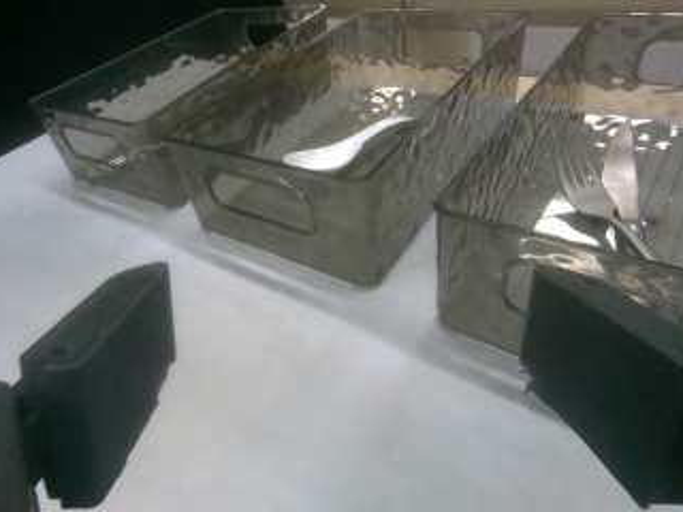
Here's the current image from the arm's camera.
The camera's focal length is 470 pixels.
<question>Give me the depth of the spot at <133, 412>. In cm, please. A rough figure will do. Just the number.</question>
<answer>7</answer>
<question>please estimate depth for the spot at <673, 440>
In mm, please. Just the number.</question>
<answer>68</answer>
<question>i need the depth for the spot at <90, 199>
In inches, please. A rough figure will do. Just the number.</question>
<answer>15</answer>
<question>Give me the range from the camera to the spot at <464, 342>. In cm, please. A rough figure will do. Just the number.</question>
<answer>24</answer>
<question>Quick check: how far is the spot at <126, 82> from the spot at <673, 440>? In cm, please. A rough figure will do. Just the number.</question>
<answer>51</answer>
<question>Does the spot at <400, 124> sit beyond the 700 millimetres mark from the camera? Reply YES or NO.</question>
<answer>NO.</answer>
